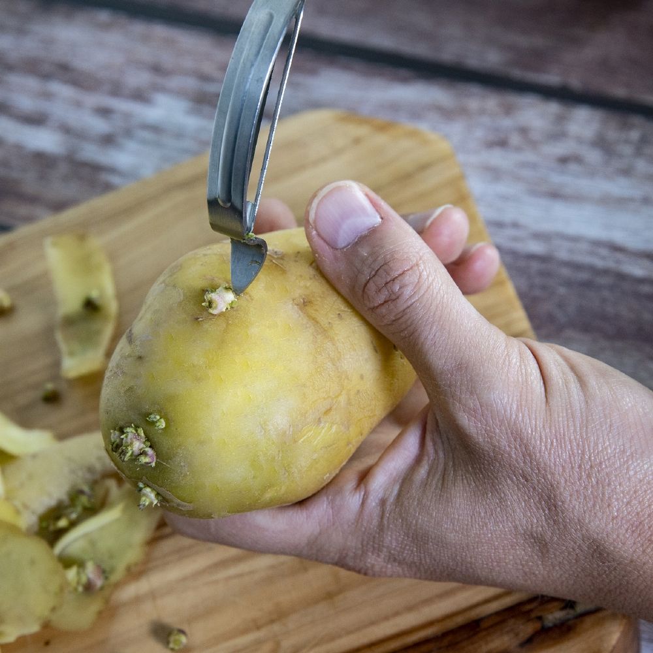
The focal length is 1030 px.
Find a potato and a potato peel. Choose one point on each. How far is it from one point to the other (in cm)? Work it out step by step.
Potato: pixel (244, 385), depth ~ 26.1 cm
Potato peel: pixel (82, 302), depth ~ 37.1 cm
Difference in the image plane ~ 7.1 cm
Depth difference = 37.1 - 26.1 = 11.0 cm
Total distance = sqrt(difference in the image plane**2 + depth difference**2) = sqrt(7.1**2 + 11.0**2) = 13.1 cm
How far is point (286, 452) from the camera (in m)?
0.268
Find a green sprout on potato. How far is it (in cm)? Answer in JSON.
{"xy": [132, 445], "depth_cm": 25.3}
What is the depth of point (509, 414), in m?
0.275
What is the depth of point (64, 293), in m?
0.373
